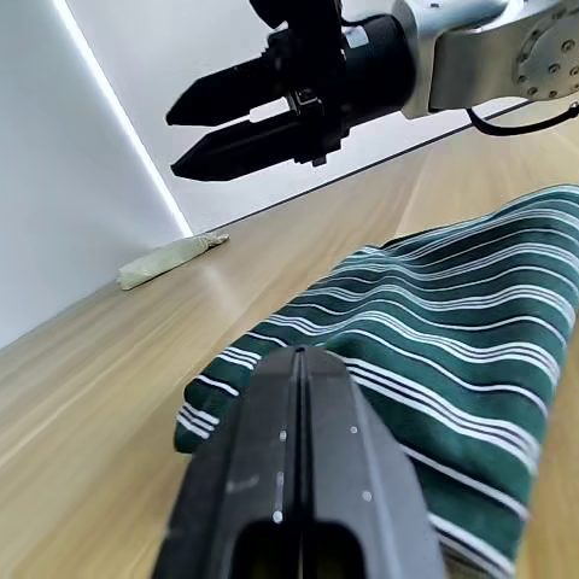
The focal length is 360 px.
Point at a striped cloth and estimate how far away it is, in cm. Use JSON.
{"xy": [448, 320], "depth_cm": 14.9}
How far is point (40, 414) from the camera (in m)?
0.319
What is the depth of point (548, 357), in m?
0.124
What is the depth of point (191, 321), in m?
0.391
